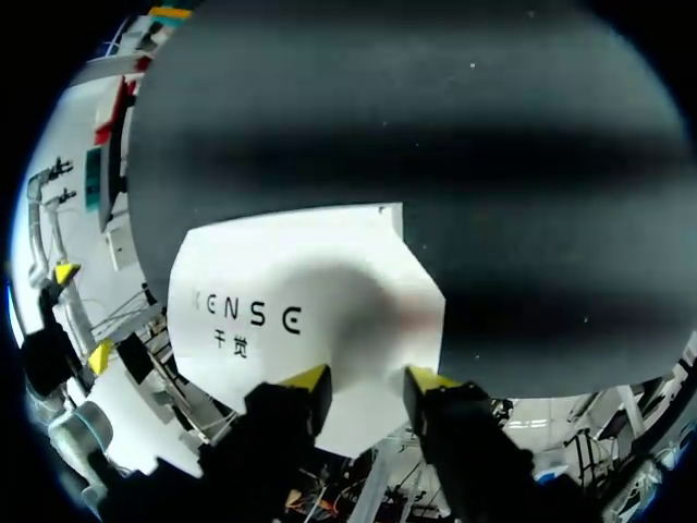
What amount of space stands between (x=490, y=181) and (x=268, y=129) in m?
0.179

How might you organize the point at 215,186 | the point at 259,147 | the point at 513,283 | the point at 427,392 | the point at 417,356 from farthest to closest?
the point at 215,186 → the point at 259,147 → the point at 513,283 → the point at 417,356 → the point at 427,392

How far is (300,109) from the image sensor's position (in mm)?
138

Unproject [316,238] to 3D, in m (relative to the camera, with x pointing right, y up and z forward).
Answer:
(-0.029, 0.025, 0.132)

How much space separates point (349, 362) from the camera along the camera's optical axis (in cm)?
12.3

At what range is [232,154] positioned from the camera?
6.82 inches

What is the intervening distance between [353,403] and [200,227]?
0.264 m

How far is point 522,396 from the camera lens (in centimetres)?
16.7

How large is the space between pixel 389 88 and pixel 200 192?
23.3 centimetres

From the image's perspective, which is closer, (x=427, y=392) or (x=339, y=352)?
(x=427, y=392)

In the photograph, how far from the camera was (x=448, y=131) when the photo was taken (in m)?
0.115

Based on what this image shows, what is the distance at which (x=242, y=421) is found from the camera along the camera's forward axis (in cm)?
6.1

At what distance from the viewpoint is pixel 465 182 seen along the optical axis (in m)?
0.125

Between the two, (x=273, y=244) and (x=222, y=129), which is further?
(x=222, y=129)

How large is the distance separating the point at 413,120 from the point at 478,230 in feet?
0.277

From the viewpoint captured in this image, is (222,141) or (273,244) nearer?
(273,244)

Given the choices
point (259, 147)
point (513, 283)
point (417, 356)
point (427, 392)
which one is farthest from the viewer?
point (259, 147)

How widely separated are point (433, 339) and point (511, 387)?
0.448 feet

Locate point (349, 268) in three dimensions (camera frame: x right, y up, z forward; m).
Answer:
(-0.009, 0.006, 0.126)

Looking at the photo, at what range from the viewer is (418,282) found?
11.6 centimetres

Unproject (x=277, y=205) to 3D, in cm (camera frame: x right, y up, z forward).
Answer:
(-7.5, 6.3, 17.8)

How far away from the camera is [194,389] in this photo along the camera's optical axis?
7.946 feet
